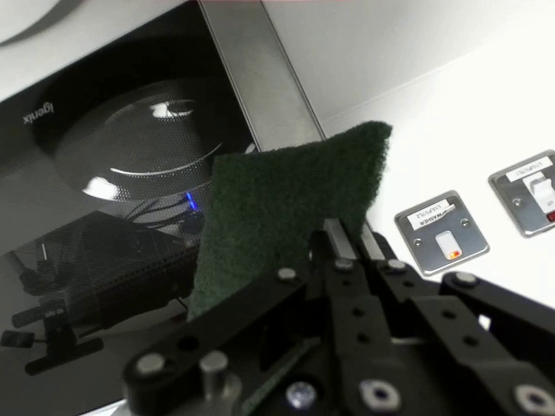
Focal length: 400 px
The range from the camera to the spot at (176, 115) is 0.266m.
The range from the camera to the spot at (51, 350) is 0.245m.
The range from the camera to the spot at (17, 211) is 0.275m.
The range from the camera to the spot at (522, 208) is 0.473m.
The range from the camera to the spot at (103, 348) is 0.239m.
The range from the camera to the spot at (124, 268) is 0.251m.
